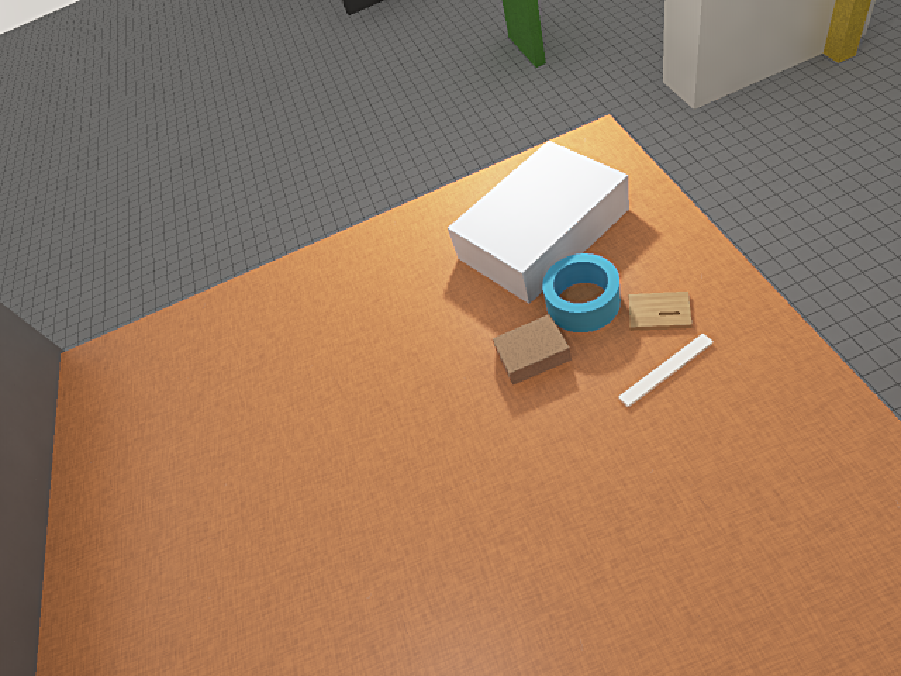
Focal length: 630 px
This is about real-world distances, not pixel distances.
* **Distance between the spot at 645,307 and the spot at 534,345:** 17 centimeters
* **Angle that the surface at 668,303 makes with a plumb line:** 90°
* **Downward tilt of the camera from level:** 52°
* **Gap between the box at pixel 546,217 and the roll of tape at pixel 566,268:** 1 centimeter
